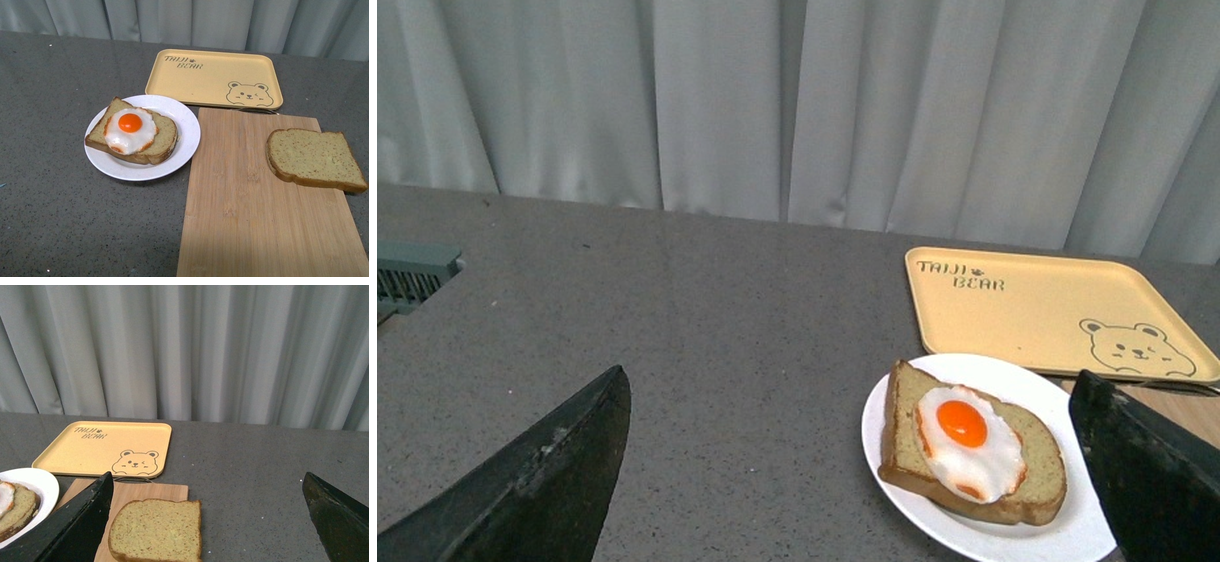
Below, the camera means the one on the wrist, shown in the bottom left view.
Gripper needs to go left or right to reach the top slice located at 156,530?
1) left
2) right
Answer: 1
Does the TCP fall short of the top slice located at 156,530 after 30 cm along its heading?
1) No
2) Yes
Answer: 1
